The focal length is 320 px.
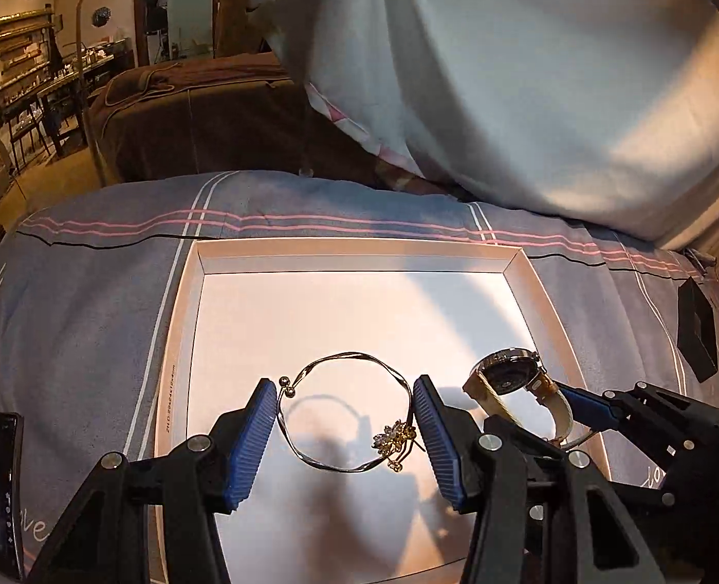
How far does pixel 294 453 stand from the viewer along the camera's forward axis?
0.570 feet

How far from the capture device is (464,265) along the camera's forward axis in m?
0.289

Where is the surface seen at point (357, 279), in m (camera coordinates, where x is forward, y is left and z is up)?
(0.267, 0.002, 0.010)

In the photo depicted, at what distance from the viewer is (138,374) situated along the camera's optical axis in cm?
18.5

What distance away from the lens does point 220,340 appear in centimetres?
21.1

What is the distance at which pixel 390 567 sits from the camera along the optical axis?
136 mm

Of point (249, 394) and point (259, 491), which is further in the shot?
point (249, 394)

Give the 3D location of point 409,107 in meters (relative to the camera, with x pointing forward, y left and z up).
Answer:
(0.377, -0.071, 0.253)

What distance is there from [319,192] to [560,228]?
12.58 inches

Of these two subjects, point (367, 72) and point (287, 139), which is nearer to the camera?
point (367, 72)

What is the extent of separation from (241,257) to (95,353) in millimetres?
150

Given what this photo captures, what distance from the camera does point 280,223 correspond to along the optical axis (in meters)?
0.293

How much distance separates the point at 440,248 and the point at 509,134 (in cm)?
20.1

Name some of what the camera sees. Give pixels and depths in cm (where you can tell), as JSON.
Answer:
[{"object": "shallow white tray", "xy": [362, 259], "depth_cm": 26.3}, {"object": "thin silver bangle", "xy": [341, 362]}, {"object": "large pale pillow", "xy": [552, 85], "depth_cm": 26.1}, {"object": "bedcover", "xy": [79, 326], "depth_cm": 19.2}, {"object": "gold flower charm", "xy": [395, 436]}, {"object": "small black box", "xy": [697, 328]}]

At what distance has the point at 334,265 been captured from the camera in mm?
263

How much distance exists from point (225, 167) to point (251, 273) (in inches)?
32.36

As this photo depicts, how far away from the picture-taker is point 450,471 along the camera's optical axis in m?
0.069

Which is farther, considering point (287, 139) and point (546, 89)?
point (287, 139)
